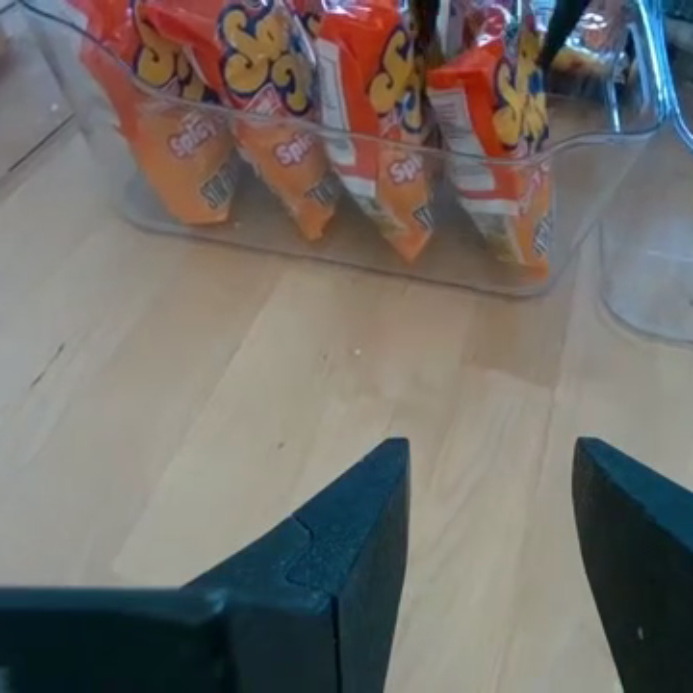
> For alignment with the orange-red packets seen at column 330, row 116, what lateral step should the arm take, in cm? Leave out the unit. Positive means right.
-5.1
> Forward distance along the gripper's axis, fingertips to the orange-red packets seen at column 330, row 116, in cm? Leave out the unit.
17.1
